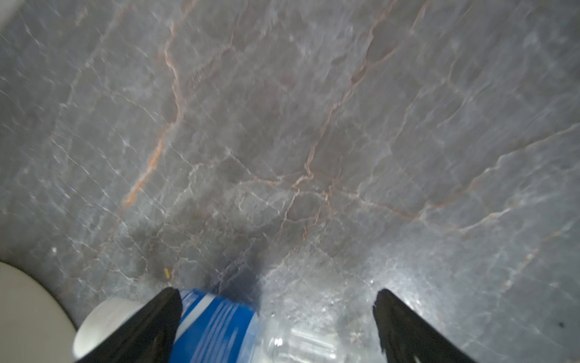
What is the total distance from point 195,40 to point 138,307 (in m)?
0.172

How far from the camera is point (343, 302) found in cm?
12.5

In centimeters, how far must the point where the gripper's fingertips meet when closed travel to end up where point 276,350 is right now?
6.8

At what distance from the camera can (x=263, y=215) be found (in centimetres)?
13.1

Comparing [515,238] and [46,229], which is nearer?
[515,238]

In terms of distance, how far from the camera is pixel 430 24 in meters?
0.107

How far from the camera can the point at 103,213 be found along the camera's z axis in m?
0.154

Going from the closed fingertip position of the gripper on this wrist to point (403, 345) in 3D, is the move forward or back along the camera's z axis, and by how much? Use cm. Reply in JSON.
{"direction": "back", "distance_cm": 1.9}

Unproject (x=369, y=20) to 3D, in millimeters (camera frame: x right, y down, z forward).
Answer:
(51, -83, 112)

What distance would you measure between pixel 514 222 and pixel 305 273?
114 mm

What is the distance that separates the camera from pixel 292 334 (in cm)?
13.2

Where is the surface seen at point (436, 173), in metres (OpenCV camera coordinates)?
(0.087, -0.004, 0.111)

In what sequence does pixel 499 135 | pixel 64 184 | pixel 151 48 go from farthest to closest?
pixel 64 184 > pixel 151 48 > pixel 499 135

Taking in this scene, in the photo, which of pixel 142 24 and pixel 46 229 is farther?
pixel 46 229

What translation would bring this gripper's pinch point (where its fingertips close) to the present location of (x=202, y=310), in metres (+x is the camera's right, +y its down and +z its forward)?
(-0.038, 0.014, 0.014)

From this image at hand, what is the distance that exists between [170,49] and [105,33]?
5.4 centimetres

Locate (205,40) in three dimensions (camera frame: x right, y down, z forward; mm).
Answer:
(-46, -85, 131)

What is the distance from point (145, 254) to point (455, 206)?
20.2cm

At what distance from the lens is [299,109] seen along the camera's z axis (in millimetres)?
122

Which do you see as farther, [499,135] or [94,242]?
[94,242]

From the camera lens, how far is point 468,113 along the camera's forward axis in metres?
0.106

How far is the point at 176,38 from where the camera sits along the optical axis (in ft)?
0.441

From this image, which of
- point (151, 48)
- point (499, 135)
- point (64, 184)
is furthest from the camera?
point (64, 184)

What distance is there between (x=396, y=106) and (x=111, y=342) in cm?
15.4

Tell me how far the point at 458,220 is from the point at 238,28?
0.165 metres

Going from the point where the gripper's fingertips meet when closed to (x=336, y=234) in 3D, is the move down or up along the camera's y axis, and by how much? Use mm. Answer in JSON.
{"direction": "up", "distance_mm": 20}

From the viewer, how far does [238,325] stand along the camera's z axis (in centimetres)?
10.8
